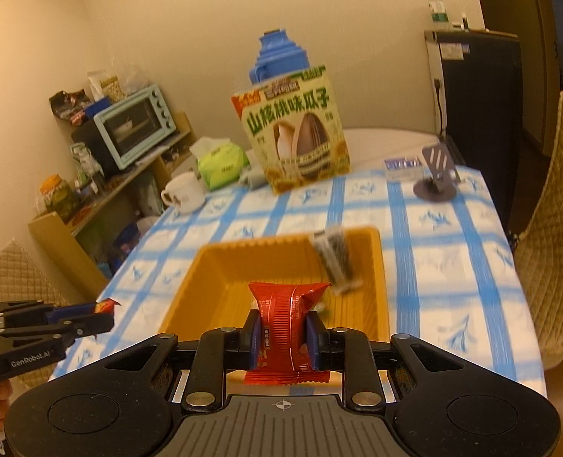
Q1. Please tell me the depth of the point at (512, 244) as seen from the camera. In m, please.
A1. approx. 0.594m

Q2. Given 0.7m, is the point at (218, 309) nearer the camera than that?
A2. yes

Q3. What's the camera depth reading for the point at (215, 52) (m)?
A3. approx. 1.142m

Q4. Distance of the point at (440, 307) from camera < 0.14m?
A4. no

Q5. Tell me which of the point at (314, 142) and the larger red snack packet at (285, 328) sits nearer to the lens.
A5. the larger red snack packet at (285, 328)

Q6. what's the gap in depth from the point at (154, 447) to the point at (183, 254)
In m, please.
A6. approx. 0.535m

